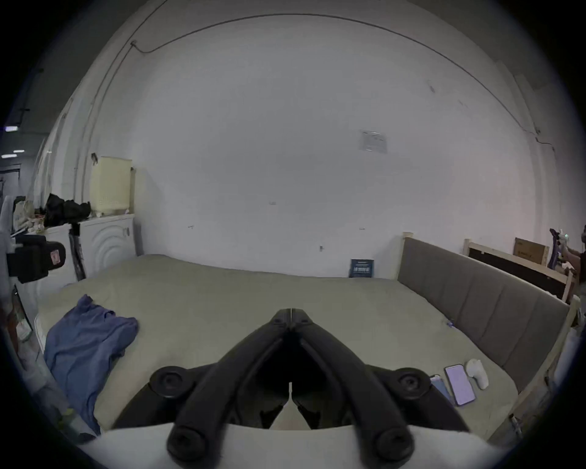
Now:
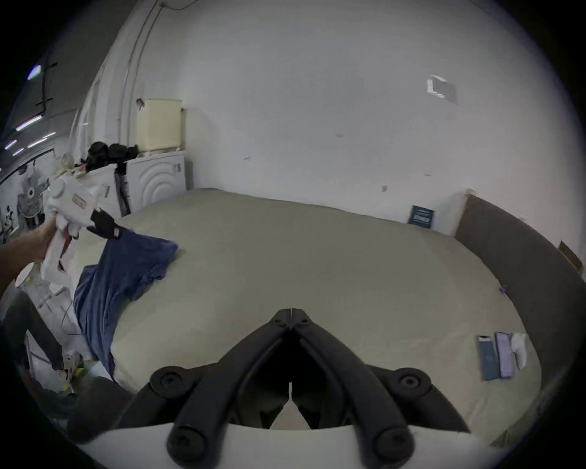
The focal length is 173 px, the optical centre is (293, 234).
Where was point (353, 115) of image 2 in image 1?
[288, 181]
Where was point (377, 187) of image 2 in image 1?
[314, 248]
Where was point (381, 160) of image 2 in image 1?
[316, 222]
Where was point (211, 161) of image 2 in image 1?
[157, 227]
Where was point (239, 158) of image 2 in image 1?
[183, 226]
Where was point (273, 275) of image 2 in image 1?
[217, 356]
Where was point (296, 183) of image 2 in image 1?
[238, 251]
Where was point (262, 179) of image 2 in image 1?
[206, 248]
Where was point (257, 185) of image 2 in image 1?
[202, 254]
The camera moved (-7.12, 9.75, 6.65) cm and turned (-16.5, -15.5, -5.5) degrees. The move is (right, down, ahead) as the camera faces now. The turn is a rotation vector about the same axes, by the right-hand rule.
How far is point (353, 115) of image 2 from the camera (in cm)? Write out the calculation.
Same point in image 1: (288, 181)
Lens distortion: too large to triangulate
Depth ≈ 84.3 cm
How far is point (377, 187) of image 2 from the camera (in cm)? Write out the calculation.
Same point in image 1: (314, 248)
Lens distortion: too large to triangulate
Depth ≈ 97.5 cm
